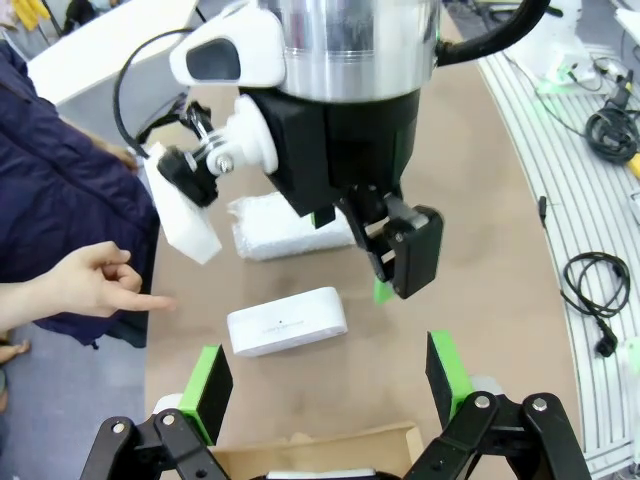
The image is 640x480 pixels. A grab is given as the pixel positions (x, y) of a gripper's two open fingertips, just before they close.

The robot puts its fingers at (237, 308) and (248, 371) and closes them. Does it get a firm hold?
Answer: No

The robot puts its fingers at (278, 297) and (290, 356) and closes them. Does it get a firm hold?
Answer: Yes

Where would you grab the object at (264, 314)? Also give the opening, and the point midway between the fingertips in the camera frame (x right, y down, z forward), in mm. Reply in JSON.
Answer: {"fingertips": [[280, 295], [304, 354]], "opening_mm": 79, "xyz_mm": [-38, 93, 425]}

